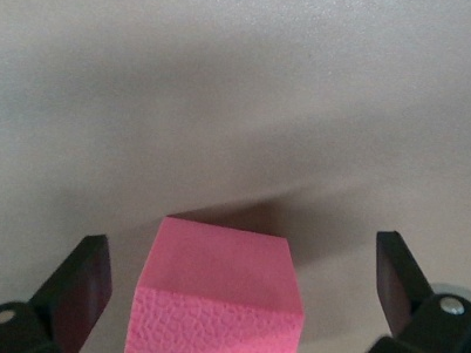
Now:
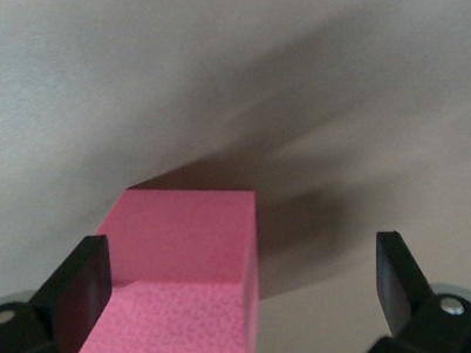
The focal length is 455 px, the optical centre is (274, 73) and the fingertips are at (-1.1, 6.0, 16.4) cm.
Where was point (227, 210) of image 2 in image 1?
[264, 249]
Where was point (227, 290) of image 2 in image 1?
[277, 317]
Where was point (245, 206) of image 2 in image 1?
[280, 249]
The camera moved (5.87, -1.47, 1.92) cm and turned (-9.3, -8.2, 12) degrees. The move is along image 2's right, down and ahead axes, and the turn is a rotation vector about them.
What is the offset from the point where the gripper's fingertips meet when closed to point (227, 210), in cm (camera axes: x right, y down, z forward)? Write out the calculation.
Same point in image 1: (264, 249)
Lens distortion: small
Without the rotation = (264, 249) rotated by (9.3, 8.2, -12) degrees = (356, 162)
Parallax in x = 356 − 227 = 129 px
Pixels from centre = 356 − 274 = 82 px
Depth = (focal length × move right − pixels from centre × move ahead) / parallax = (455 × 5.87 − 82 × 1.92) / 129 = (2670.85 − 157.44) / 129 = 2513.41 / 129 = 19.5 cm
Right of the camera = (x − centre x) × depth / focal length = (227 − 274) × 19.5 / 455 = -2.0 cm
Down from the camera = (y − centre y) × depth / focal length = (210 − 73) × 19.5 / 455 = 5.9 cm
From the fingertips = (right, down, depth) − fingertips = (-2.0, 5.9, 19.5) − (-1.1, 6.0, 16.4) = (-0.9, -0.1, 3.1) cm
Is that point where the fingertips would close? no
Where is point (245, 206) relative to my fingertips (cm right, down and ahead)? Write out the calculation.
Same point in image 1: (280, 249)
Lens distortion: small
Without the rotation = (280, 249) rotated by (9.3, 8.2, -12) degrees = (372, 160)
Parallax in x = 372 − 245 = 127 px
Pixels from centre = 372 − 274 = 98 px
Depth = (focal length × move right − pixels from centre × move ahead) / parallax = (455 × 5.87 − 98 × 1.92) / 127 = (2670.85 − 188.16) / 127 = 2482.69 / 127 = 19.5 cm
Right of the camera = (x − centre x) × depth / focal length = (245 − 274) × 19.5 / 455 = -1.2 cm
Down from the camera = (y − centre y) × depth / focal length = (206 − 73) × 19.5 / 455 = 5.7 cm
From the fingertips = (right, down, depth) − fingertips = (-1.2, 5.7, 19.5) − (-1.1, 6.0, 16.4) = (-0.1, -0.3, 3.1) cm
Is that point where the fingertips would close? no
